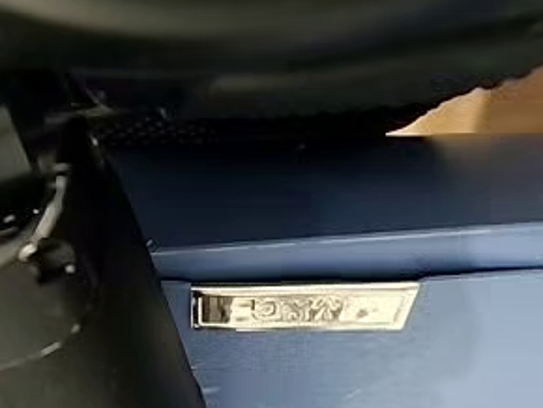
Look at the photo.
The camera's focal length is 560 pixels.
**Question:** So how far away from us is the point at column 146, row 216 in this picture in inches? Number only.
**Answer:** 3.4

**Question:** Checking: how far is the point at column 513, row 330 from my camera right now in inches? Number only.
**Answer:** 3.7

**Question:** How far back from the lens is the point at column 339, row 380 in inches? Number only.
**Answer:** 3.7

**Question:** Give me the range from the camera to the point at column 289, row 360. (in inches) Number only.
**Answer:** 3.6

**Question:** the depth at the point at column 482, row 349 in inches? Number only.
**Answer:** 3.7

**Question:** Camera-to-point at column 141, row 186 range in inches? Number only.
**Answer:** 3.6

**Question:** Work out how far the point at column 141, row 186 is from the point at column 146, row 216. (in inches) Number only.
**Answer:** 0.3

